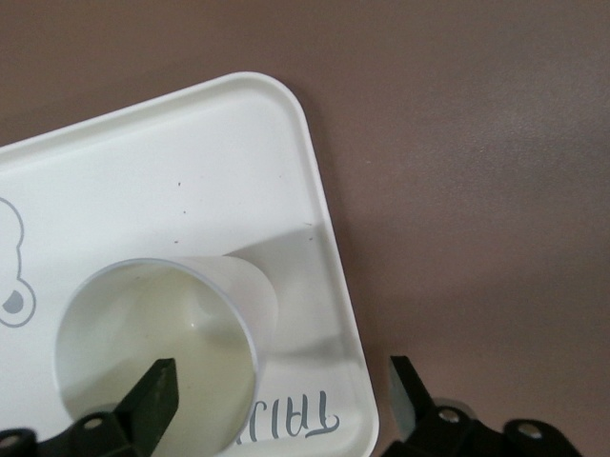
Does the camera see point 359,196 at a greater distance than point 132,285? True or false?
true
For the log: distance between point 196,60 and point 326,419? Report lengths in metres.
0.214
How far apart, point to point, are point 335,71 and point 50,246? Report lengths in metres.
0.197
Estimate the distance from the camera to point 335,71. Report lengths in metres.
0.196
What's the length of the vector from point 132,285 to point 590,145? Report lengths in metres.
0.232
Is point 196,60 more distant from the camera than 0.3 meters? True or false?
false
